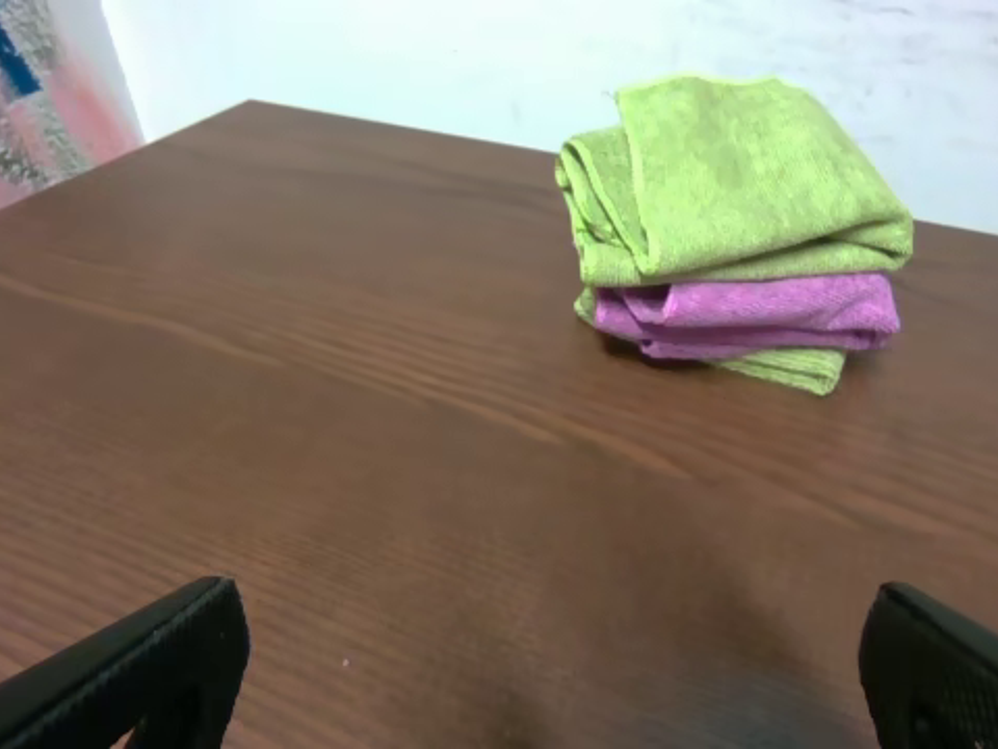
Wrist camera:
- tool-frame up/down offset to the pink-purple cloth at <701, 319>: down by 1.8 inches
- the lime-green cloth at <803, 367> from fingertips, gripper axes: right by 5.4 inches, down by 3.2 inches, forward by 10.0 inches
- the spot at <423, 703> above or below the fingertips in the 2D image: below
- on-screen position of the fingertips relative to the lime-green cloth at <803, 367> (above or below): below
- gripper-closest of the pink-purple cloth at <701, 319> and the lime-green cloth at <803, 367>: pink-purple cloth
